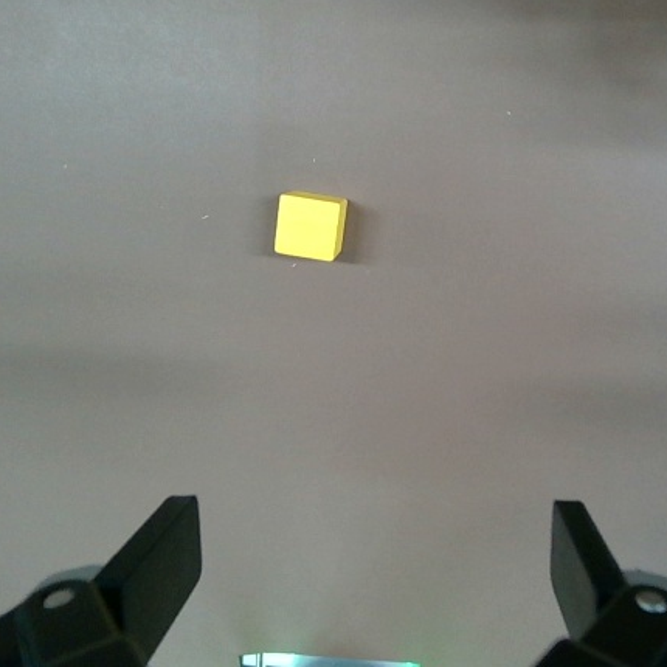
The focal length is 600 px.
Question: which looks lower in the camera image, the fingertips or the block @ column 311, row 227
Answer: The fingertips

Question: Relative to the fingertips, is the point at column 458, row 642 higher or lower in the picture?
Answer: Lower

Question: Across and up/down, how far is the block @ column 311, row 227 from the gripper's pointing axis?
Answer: Left 7.6 cm; up 7.8 cm

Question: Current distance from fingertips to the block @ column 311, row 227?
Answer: About 35.8 cm

